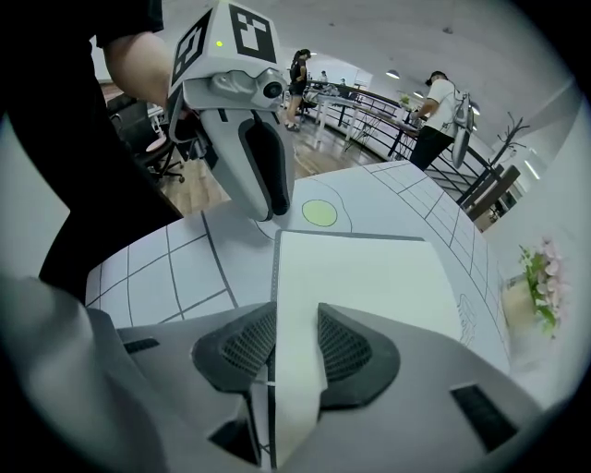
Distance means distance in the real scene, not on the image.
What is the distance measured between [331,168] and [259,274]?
186.3cm

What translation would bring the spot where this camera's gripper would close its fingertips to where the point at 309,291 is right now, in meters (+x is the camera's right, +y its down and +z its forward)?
(0.018, -0.002, 0.015)

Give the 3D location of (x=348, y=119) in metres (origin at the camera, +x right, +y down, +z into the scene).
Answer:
(1.091, -2.508, 2.397)

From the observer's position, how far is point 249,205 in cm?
11.1

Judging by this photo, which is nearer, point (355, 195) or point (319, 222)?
point (319, 222)

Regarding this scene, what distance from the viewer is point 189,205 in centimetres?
114.1

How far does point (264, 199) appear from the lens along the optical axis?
0.376 ft

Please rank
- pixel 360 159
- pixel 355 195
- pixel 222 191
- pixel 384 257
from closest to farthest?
pixel 384 257
pixel 355 195
pixel 222 191
pixel 360 159

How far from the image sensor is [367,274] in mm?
134

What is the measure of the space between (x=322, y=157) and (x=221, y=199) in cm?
147.2

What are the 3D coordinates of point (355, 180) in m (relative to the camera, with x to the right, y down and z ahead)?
(0.104, -0.099, 0.230)

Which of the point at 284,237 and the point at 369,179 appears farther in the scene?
the point at 369,179

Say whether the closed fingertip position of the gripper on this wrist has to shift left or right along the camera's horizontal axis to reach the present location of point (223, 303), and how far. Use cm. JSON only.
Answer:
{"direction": "left", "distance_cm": 6.0}

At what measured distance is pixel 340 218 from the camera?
0.573 ft

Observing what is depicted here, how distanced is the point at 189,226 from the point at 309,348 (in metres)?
0.188

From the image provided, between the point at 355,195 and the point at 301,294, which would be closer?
the point at 301,294

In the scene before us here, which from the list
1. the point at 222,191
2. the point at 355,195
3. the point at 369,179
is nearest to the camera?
the point at 355,195

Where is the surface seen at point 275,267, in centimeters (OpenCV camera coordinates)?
(-2.2, 3.1, 13.1)

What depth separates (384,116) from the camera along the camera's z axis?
1.331m

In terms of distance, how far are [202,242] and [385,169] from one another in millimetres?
380

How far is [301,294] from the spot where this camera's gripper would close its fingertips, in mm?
16

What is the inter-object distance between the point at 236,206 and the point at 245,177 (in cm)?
7.9

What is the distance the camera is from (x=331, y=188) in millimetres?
208

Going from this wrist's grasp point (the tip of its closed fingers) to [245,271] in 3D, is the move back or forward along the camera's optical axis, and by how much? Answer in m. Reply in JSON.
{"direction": "forward", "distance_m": 0.020}

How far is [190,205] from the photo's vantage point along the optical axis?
1143 mm

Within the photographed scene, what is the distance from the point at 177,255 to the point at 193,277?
3.6cm

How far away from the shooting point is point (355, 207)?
0.190 m
